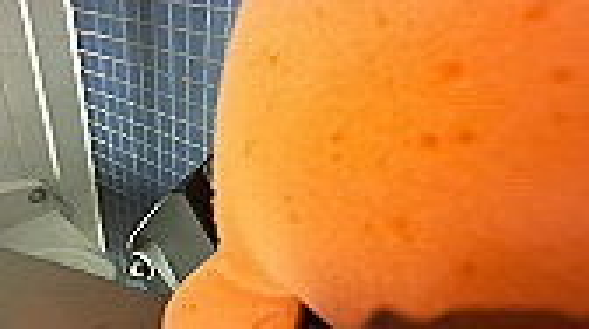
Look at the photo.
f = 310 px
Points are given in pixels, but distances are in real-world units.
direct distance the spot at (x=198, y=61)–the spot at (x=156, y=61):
13.7 cm
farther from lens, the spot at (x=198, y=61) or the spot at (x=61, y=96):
the spot at (x=61, y=96)
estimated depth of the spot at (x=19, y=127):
82.7 cm
